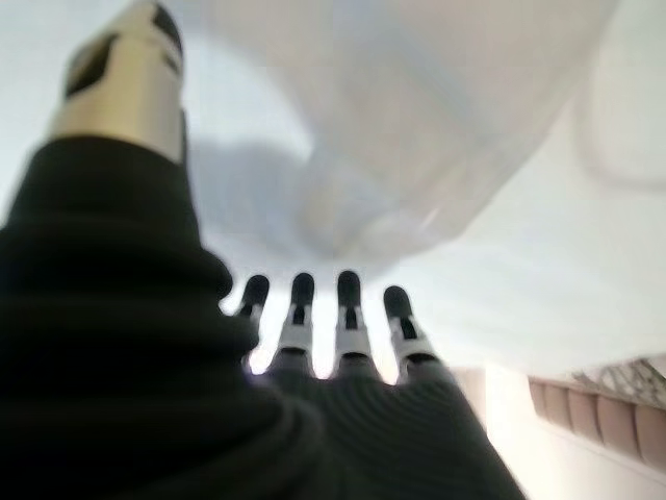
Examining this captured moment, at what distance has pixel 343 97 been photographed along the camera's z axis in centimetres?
10.6

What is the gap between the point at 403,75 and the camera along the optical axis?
0.101 metres

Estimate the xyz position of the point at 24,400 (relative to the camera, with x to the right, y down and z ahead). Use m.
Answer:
(-0.038, 0.020, 0.042)

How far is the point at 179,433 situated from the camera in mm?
48

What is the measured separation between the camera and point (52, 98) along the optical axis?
11.9cm

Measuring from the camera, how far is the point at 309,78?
101mm

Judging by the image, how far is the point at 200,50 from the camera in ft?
0.320

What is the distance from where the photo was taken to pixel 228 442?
52 mm

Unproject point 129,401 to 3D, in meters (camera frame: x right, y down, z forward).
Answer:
(-0.026, 0.023, 0.047)

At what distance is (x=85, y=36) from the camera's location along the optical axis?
0.330ft

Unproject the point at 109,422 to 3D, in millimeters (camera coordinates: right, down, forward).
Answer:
(-27, 24, 44)

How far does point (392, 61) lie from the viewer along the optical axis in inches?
3.84
